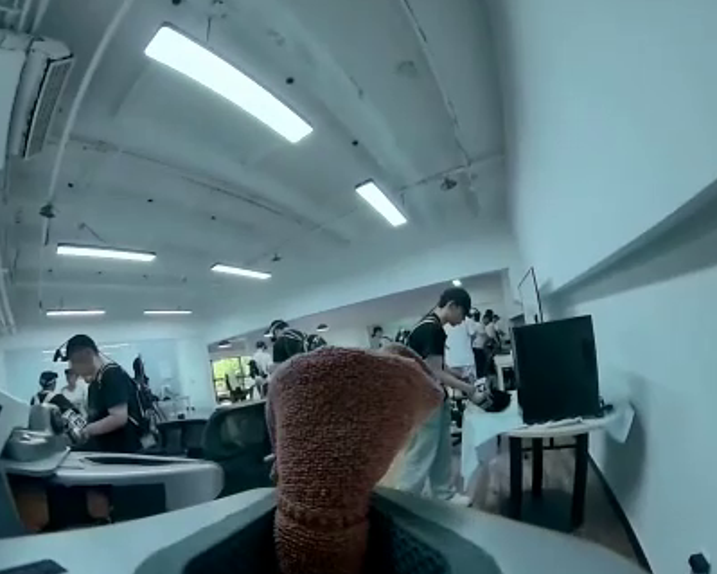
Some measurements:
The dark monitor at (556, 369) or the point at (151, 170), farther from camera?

point at (151, 170)

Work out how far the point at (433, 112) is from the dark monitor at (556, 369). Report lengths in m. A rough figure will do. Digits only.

2.61

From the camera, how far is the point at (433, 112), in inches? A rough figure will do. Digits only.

104

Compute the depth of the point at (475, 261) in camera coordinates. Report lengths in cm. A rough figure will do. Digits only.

455

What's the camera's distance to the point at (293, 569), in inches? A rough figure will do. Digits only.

2

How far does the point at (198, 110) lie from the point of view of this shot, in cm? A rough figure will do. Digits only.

211

